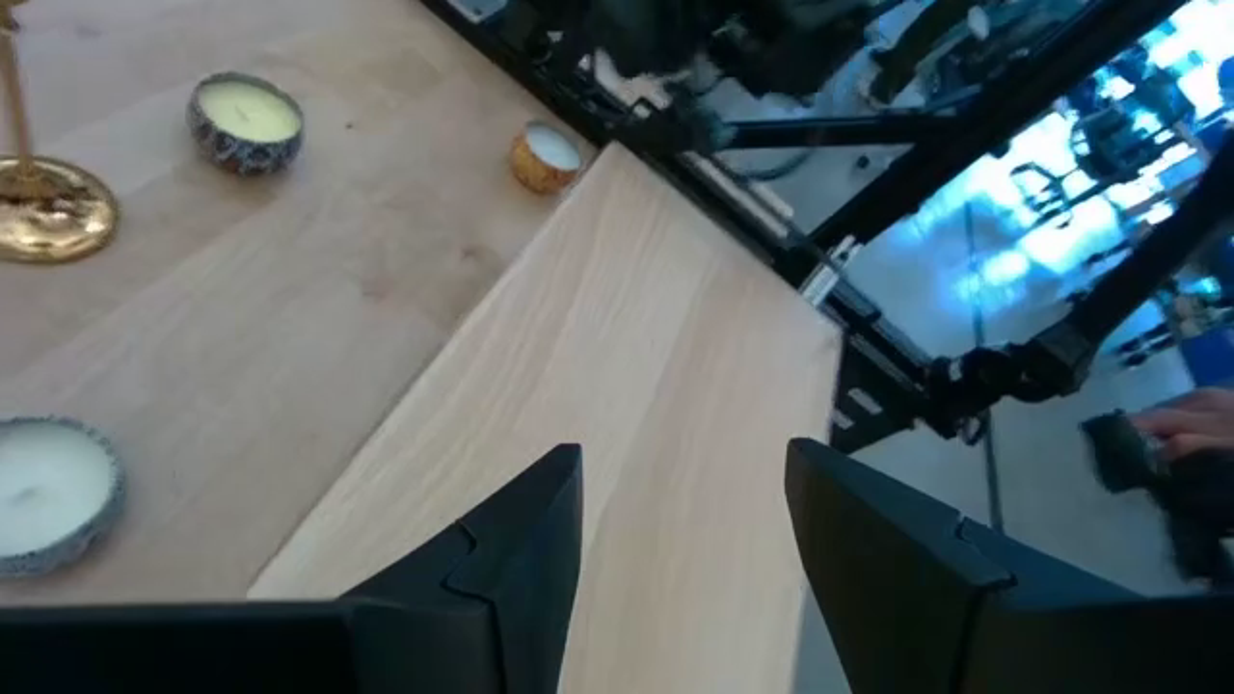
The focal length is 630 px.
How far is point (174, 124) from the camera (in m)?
0.39
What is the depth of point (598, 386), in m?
0.28
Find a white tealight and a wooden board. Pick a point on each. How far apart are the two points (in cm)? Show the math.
White tealight: pixel (62, 490), depth ≈ 25.2 cm
Wooden board: pixel (641, 349), depth ≈ 30.9 cm
Gap across the image ≈ 24.5 cm
Depth gap = 30.9 − 25.2 = 5.7 cm
Straight-line distance = √(gap across the image² + depth gap²) = √(24.5² + 5.7²) = 25.2 cm
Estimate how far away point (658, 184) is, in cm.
39.1
